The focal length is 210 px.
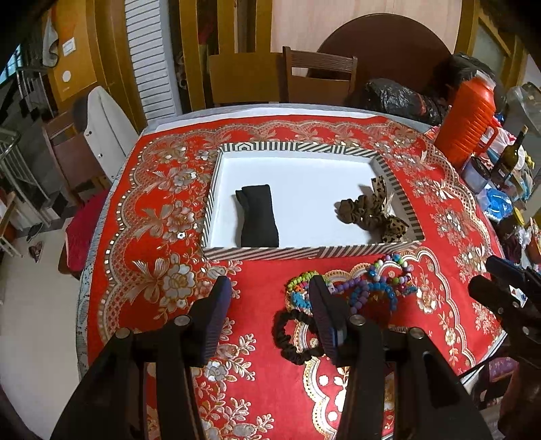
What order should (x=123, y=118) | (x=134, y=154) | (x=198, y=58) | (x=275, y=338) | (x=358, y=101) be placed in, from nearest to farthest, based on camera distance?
(x=275, y=338) < (x=134, y=154) < (x=123, y=118) < (x=198, y=58) < (x=358, y=101)

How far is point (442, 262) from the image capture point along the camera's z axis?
27.9 cm

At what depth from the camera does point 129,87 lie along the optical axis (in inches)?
27.79

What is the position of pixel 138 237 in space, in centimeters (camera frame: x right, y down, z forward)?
(-21.5, 1.7, 28.8)

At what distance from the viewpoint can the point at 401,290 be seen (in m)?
0.24

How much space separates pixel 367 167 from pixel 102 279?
0.55 m

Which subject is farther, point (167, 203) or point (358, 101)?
point (358, 101)

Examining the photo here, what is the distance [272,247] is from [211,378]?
184 mm

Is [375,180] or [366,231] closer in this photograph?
[366,231]

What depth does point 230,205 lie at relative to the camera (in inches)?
12.92

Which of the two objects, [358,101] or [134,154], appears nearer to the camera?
[134,154]

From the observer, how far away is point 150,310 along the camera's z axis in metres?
0.23

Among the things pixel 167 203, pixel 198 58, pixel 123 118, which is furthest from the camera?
pixel 198 58

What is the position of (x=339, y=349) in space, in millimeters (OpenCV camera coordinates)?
(26, 47, 66)

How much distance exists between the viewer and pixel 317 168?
1.279 feet

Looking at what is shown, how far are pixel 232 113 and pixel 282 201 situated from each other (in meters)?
0.37

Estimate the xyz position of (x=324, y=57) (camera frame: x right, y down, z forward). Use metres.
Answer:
(0.255, -0.804, 0.719)

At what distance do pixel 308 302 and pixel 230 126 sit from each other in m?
0.46

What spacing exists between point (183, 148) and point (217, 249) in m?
0.31

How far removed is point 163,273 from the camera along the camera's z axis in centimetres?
25.7

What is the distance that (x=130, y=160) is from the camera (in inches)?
16.02

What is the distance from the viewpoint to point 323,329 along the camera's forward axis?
0.274 feet

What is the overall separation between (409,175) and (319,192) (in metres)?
0.27
